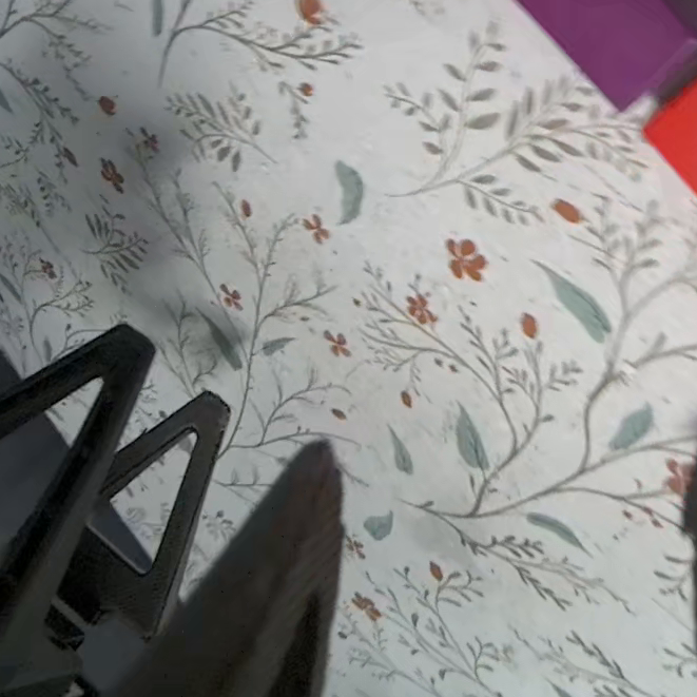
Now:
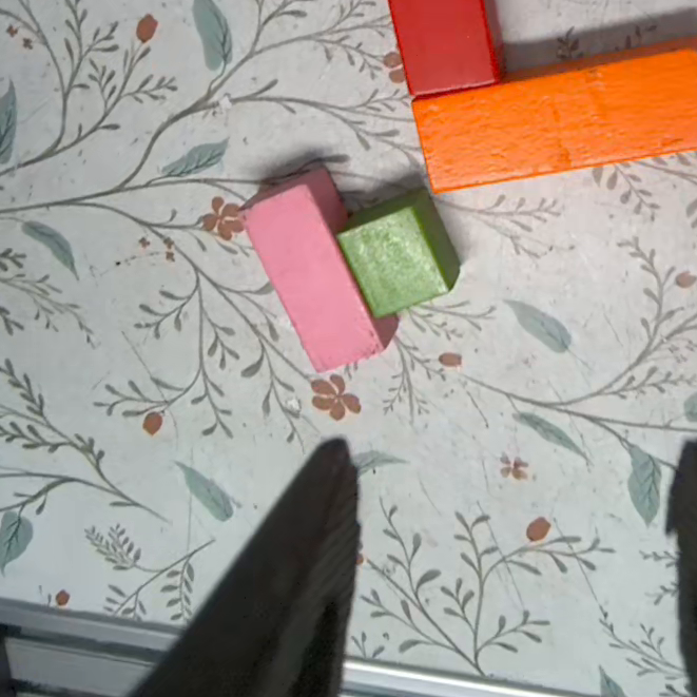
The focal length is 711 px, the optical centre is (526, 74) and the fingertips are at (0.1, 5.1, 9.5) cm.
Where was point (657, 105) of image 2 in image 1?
out of view
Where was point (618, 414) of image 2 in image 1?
out of view
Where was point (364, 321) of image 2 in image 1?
out of view
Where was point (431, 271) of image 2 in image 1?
out of view
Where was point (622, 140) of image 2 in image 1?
out of view
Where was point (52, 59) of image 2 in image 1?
[476, 375]
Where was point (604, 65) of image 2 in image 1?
out of view
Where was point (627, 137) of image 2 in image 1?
out of view
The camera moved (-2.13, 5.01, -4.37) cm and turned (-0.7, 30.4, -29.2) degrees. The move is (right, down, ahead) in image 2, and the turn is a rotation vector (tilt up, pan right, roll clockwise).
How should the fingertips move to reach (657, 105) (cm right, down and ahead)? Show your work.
In image 1: out of view, so can't triangulate
Depth by eye ≈ 20.4 cm
Right of the camera = (x - centre x) · depth / focal length = (657 - 526) · 20.4 / 711 = 3.8 cm
Down from the camera = (y - centre y) · depth / focal length = (105 - 74) · 20.4 / 711 = 0.9 cm
Offset = (right, down, depth) - fingertips = (3.8, 0.9, 20.4) - (0.1, 5.1, 9.5) = (3.7, -4.2, 10.9) cm
Is that point where the fingertips would close? no
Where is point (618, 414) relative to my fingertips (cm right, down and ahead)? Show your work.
In image 1: out of view, so can't triangulate
Depth by eye ≈ 24.6 cm
Right of the camera ≈ 3.2 cm
Down from the camera ≈ 11.0 cm
Offset = (right, down, depth) - fingertips = (3.2, 11.0, 24.6) - (0.1, 5.1, 9.5) = (3.1, 5.9, 15.1) cm
Is that point where the fingertips would close? no
